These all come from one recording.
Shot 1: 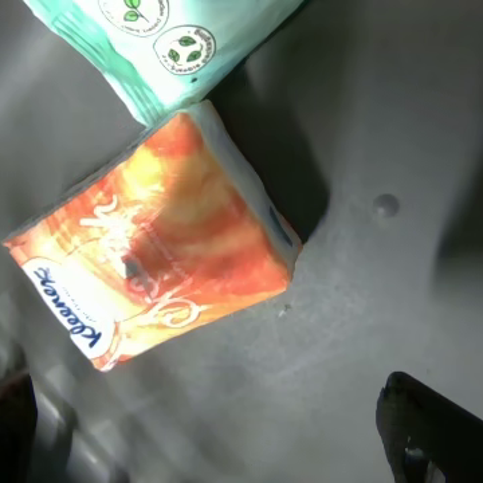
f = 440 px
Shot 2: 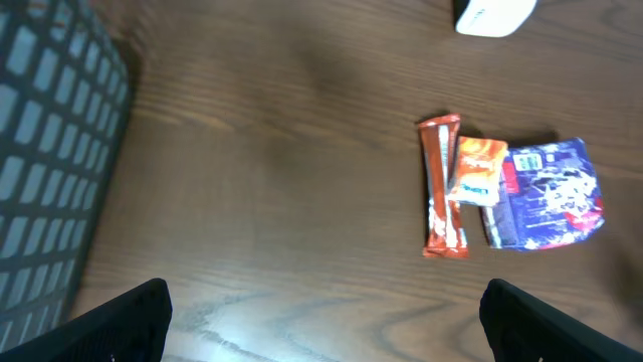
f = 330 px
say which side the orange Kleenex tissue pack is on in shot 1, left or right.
left
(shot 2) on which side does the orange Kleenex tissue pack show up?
right
